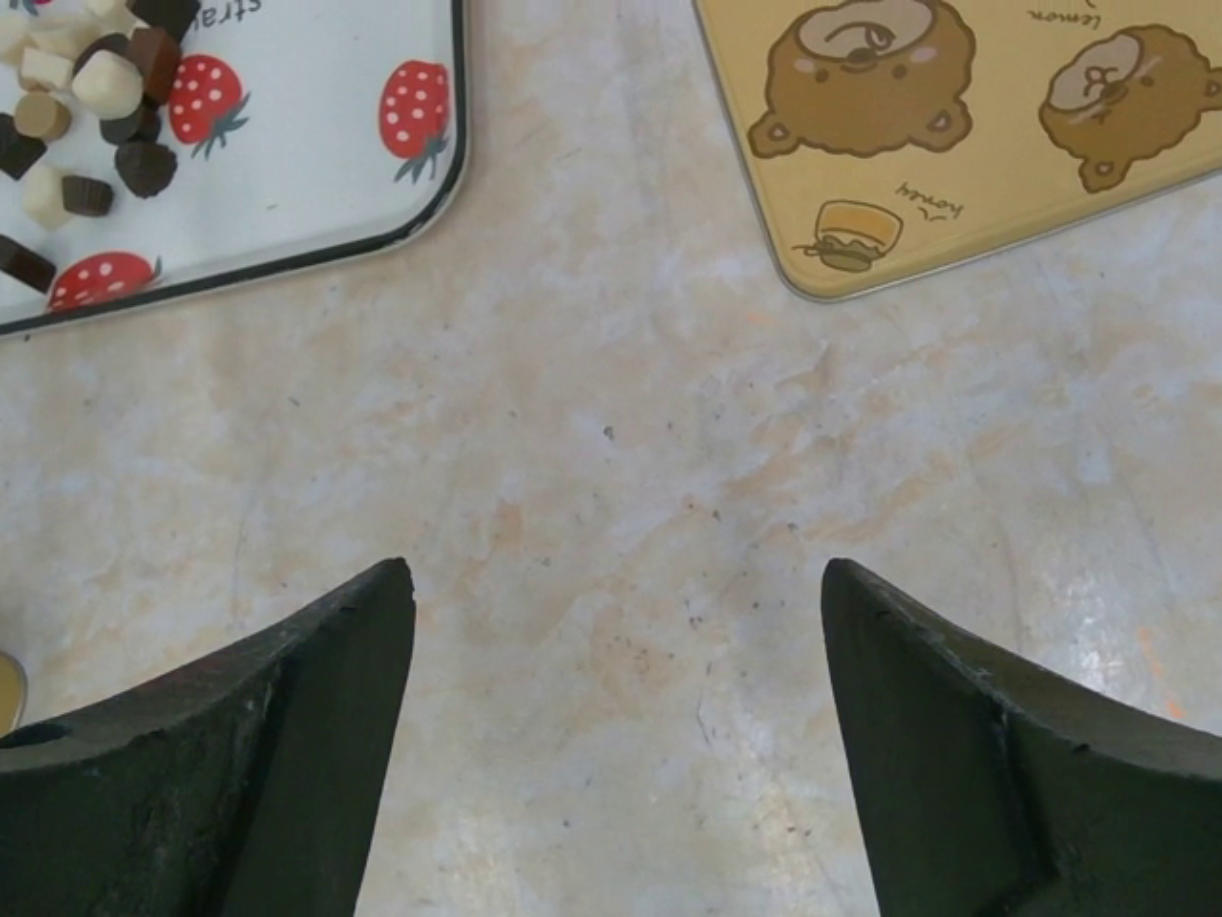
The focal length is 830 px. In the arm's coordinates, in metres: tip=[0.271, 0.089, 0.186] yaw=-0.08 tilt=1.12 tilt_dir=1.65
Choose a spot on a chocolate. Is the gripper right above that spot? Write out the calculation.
Chocolate: at (0, 249)
Spot straight below the gripper: (768, 618)
Offset right in the image ≈ -0.384 m
Offset up in the image ≈ 0.187 m
Image right, in the arm's axes = (cos(yaw), sin(yaw)) = (cos(-0.08), sin(-0.08)) = (0.997, -0.080)
Image up, in the arm's axes = (-sin(yaw), cos(yaw)) = (0.080, 0.997)
Move = offset right * image right + offset up * image up = -0.384 * (0.997, -0.080) + 0.187 * (0.080, 0.997) = (-0.368, 0.217) m
New position = tip + move = (0.271, 0.089) + (-0.368, 0.217) = (-0.097, 0.306) m
Distance to move = sqrt((-0.368)^2 + 0.217^2) = 0.427 m
Lined up (within 0.02 m)? 0.427 >= 0.02, so no
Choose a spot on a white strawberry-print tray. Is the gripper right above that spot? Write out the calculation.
White strawberry-print tray: at (316, 106)
Spot straight below the gripper: (768, 618)
Offset right in the image ≈ -0.214 m
Offset up in the image ≈ 0.250 m
Image right, in the arm's axes = (cos(yaw), sin(yaw)) = (cos(-0.08), sin(-0.08)) = (0.997, -0.080)
Image up, in the arm's axes = (-sin(yaw), cos(yaw)) = (0.080, 0.997)
Move = offset right * image right + offset up * image up = -0.214 * (0.997, -0.080) + 0.250 * (0.080, 0.997) = (-0.193, 0.266) m
New position = tip + move = (0.271, 0.089) + (-0.193, 0.266) = (0.078, 0.355) m
Distance to move = sqrt((-0.193)^2 + 0.266^2) = 0.329 m
Lined up (within 0.02 m)? 0.329 >= 0.02, so no
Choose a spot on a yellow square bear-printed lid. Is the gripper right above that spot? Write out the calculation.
Yellow square bear-printed lid: at (951, 123)
Spot straight below the gripper: (768, 618)
Offset right in the image ≈ 0.078 m
Offset up in the image ≈ 0.181 m
Image right, in the arm's axes = (cos(yaw), sin(yaw)) = (cos(-0.08), sin(-0.08)) = (0.997, -0.080)
Image up, in the arm's axes = (-sin(yaw), cos(yaw)) = (0.080, 0.997)
Move = offset right * image right + offset up * image up = 0.078 * (0.997, -0.080) + 0.181 * (0.080, 0.997) = (0.092, 0.174) m
New position = tip + move = (0.271, 0.089) + (0.092, 0.174) = (0.363, 0.263) m
Distance to move = sqrt(0.092^2 + 0.174^2) = 0.197 m
Lined up (within 0.02 m)? 0.197 >= 0.02, so no
